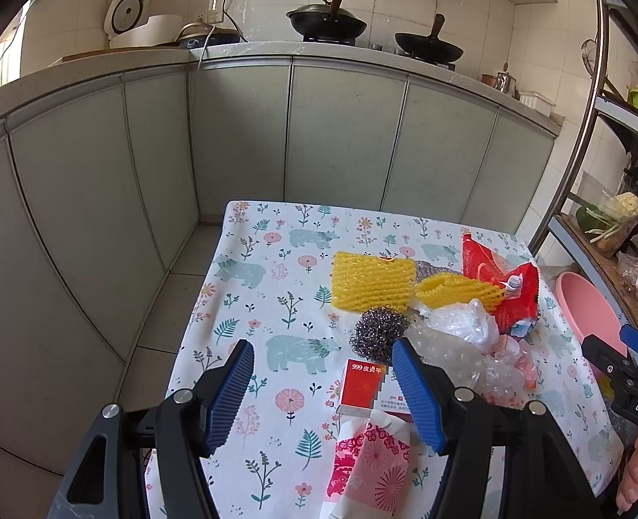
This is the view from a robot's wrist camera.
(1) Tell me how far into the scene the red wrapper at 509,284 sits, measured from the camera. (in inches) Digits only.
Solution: 8.1
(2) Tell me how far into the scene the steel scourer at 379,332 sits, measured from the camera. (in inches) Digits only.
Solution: 7.4
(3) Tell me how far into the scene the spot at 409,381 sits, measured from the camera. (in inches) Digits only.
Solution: 3.6
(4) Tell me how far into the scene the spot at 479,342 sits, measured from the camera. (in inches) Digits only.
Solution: 6.8
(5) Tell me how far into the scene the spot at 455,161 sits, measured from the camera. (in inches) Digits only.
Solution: 36.3
